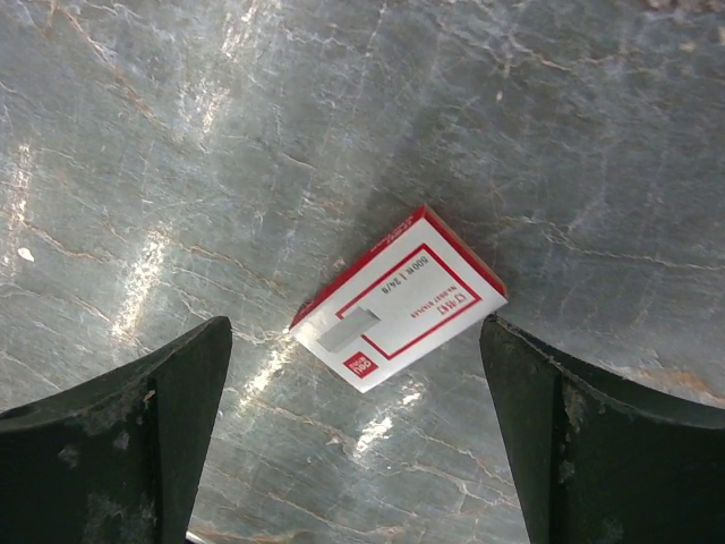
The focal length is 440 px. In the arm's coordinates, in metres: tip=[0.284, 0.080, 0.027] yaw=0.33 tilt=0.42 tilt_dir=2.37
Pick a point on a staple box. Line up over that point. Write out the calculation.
Staple box: at (398, 297)
Where the gripper would land: (357, 317)
Error right in the picture ≈ 0.014 m
Error up in the picture ≈ 0.010 m
Picture right, in the arm's axes = (cos(yaw), sin(yaw)) = (cos(0.33), sin(0.33)) = (0.946, 0.324)
Picture up, in the arm's axes = (-sin(yaw), cos(yaw)) = (-0.324, 0.946)
Move = error right * picture right + error up * picture up = 0.014 * (0.946, 0.324) + 0.010 * (-0.324, 0.946) = (0.010, 0.014) m
Target = tip + move = (0.284, 0.080) + (0.010, 0.014) = (0.294, 0.094) m
Length of the move = sqrt(0.010^2 + 0.014^2) = 0.017 m
Lined up before the move (within 0.02 m)? 0.017 < 0.02, so yes
